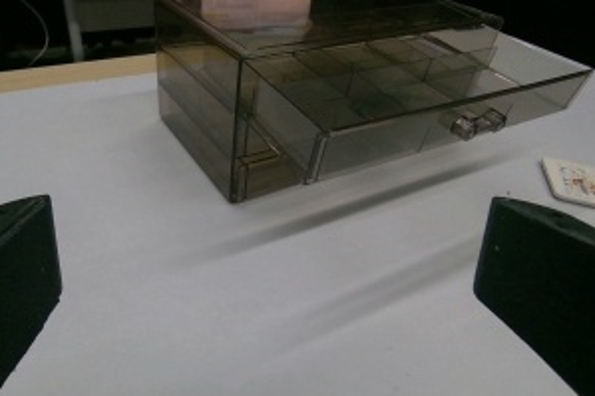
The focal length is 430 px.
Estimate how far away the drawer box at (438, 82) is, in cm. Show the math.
Real size ≈ 31.1 cm
Edges: (158, 100), (591, 73)
Size in the image = sqrt((591 - 158)^2 + (100 - 73)^2) = 434 px
Distance = focal length * real size / size in the image = 430 * 31.1 / 434 = 30.8 cm
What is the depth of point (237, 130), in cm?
26.8
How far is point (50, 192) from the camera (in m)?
0.301
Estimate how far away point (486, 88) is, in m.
0.324
